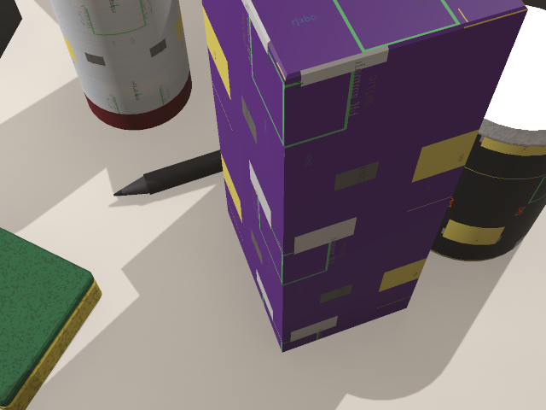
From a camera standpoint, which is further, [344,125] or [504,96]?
[504,96]

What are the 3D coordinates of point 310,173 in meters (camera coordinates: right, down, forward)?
(0.011, -0.009, 0.210)

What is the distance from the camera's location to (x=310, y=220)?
0.24m

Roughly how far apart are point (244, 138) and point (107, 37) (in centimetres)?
12.6

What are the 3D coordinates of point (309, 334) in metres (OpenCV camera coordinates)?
(0.017, 0.060, 0.333)

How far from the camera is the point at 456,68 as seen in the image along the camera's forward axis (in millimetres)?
191

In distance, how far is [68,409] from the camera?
0.33 metres

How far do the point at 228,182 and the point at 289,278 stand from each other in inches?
3.29

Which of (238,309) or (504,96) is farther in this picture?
(238,309)

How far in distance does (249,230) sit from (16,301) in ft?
0.37

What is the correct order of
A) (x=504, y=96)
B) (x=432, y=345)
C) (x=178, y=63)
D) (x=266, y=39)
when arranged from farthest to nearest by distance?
(x=178, y=63)
(x=432, y=345)
(x=504, y=96)
(x=266, y=39)

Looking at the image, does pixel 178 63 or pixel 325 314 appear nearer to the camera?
pixel 325 314

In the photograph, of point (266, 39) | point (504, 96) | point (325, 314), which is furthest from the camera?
point (325, 314)

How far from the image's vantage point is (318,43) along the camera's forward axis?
17.4 centimetres

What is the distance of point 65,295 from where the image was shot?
13.04 inches

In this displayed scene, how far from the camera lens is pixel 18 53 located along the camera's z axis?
43.8 cm

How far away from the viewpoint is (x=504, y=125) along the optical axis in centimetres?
27.2

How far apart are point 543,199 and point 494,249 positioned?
42 mm

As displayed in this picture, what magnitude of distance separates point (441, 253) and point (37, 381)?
7.97 inches

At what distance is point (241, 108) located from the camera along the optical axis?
0.24 meters

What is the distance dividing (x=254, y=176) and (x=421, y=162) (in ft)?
0.20

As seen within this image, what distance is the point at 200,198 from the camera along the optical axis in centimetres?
38.5

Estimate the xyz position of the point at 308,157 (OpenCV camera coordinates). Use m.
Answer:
(0.010, -0.013, 0.202)
